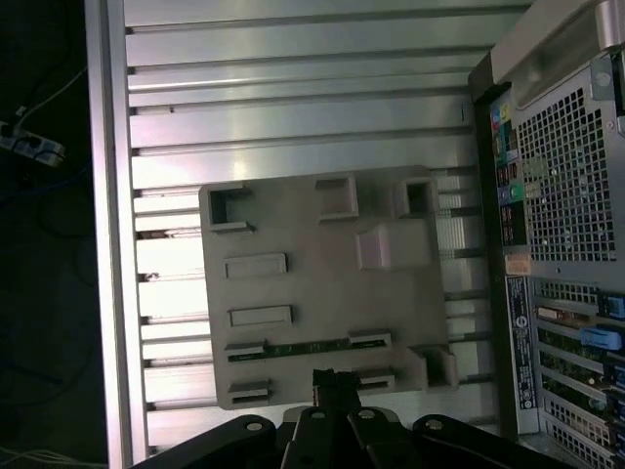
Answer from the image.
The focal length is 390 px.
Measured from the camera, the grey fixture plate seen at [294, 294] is 353 mm away.
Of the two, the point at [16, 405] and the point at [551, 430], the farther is the point at [16, 405].
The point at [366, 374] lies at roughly 343 mm from the camera.
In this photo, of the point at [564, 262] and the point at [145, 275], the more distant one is the point at [145, 275].
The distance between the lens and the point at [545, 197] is 286 mm.
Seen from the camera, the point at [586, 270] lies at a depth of 249 mm.
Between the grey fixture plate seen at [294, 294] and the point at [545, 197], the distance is 217 mm.
